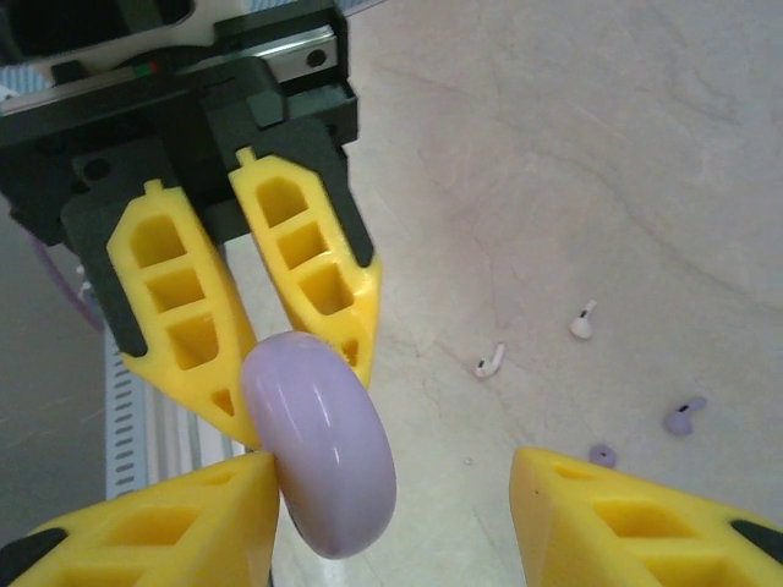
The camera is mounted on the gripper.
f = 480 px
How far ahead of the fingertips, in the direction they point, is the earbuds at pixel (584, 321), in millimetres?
243 millimetres.
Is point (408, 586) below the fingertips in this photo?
Yes.
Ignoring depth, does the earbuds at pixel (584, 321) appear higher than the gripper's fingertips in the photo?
Yes.
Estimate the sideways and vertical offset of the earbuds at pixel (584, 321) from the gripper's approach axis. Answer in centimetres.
14.4 centimetres to the right, 10.2 centimetres down.
